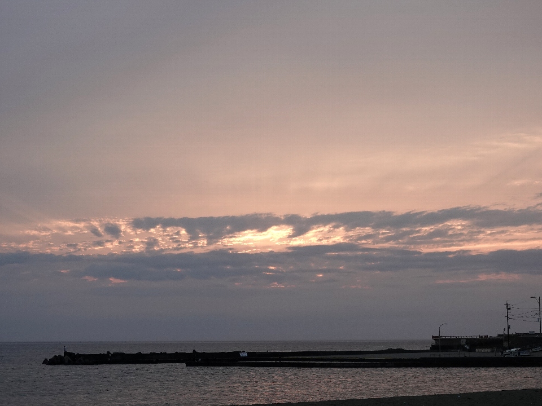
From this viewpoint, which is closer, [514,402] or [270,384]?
[514,402]

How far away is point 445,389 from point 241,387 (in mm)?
21631

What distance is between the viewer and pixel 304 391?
58.4 meters

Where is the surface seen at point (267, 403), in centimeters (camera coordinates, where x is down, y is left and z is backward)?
(1556, 28, -4752)

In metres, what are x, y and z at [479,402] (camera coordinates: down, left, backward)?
(12.30, -12.86, -37.67)

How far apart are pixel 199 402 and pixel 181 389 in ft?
45.8

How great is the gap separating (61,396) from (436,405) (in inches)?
1653

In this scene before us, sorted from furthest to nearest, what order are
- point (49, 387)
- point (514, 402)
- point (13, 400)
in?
point (49, 387) → point (13, 400) → point (514, 402)

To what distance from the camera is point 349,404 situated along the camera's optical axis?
38.5 meters

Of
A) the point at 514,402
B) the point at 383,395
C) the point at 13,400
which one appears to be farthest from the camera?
the point at 13,400

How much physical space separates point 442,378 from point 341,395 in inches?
836

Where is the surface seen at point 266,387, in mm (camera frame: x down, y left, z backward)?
(19529, 442, -64775)

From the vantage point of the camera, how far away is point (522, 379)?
6334cm

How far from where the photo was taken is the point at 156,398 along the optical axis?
56.5 meters

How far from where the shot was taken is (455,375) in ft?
242

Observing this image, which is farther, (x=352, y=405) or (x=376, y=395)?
(x=376, y=395)

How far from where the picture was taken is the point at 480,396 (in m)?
41.4

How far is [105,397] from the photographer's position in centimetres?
5986

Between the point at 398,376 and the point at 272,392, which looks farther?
the point at 398,376

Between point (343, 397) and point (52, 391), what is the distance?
119 feet

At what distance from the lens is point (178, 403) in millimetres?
52248

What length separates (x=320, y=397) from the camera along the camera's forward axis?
169 ft

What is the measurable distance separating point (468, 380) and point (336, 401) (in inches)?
1138
